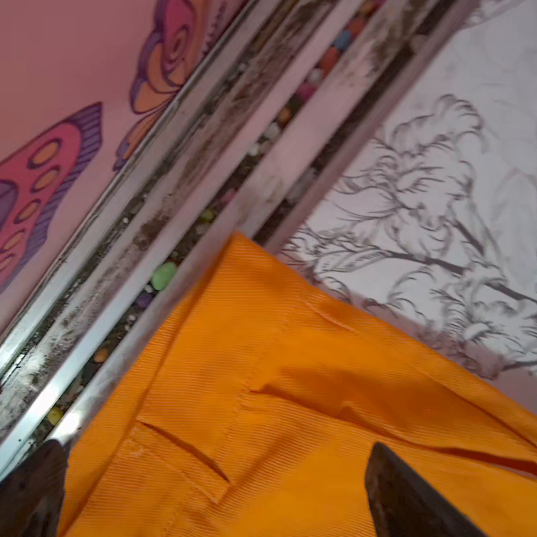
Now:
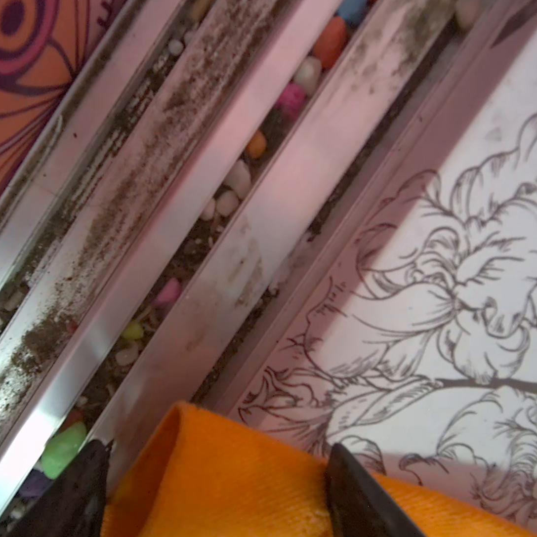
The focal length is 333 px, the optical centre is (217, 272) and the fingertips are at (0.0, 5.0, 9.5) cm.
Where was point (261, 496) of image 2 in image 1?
[274, 281]
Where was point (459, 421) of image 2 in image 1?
[403, 282]
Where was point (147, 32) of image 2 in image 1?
[227, 59]
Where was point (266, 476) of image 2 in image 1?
[276, 274]
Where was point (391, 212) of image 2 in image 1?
[358, 151]
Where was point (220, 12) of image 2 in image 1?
[269, 47]
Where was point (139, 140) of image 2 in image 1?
[217, 117]
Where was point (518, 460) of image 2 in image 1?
[451, 322]
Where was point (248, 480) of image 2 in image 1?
[265, 273]
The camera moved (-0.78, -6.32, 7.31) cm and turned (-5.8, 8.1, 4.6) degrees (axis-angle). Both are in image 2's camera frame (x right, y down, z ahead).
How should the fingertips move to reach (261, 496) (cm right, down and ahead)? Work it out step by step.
Same point in image 1: (274, 281)
Lens distortion: small
With the camera's turn undone = (274, 281) rotated by (5.8, -8.1, -4.6) degrees = (226, 245)
Shift in y = 245 - 496 = -251 px
Pixels from centre = 245 - 272 = -27 px
Depth = (focal length × move down - pixels from centre × move ahead) / shift = (333 × (-6.32) - (-27) × 7.31) / (-251) = (-2104.56 - (-197.37)) / (-251) = -1907.19 / (-251) = 7.6 cm
Right of the camera ≈ 1.0 cm
Down from the camera ≈ 4.8 cm
Offset = (right, down, depth) - fingertips = (1.0, 4.8, 7.6) - (0.0, 5.0, 9.5) = (1.0, -0.2, -1.9) cm
Between the fingers? maybe
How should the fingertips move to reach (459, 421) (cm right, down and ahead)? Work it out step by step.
Same point in image 1: (403, 282)
Lens distortion: small
With the camera's turn undone = (403, 282) rotated by (5.8, -8.1, -4.6) degrees = (345, 236)
Shift in y = 236 - 421 = -185 px
Pixels from centre = 236 - 272 = -36 px
Depth = (focal length × move down - pixels from centre × move ahead) / shift = (333 × (-6.32) - (-36) × 7.31) / (-185) = (-2104.56 - (-263.16)) / (-185) = -1841.4 / (-185) = 10.0 cm
Right of the camera ≈ 7.3 cm
Down from the camera ≈ 4.2 cm
Offset = (right, down, depth) - fingertips = (7.3, 4.2, 10.0) - (0.0, 5.0, 9.5) = (7.3, -0.8, 0.5) cm
Between the fingers? no
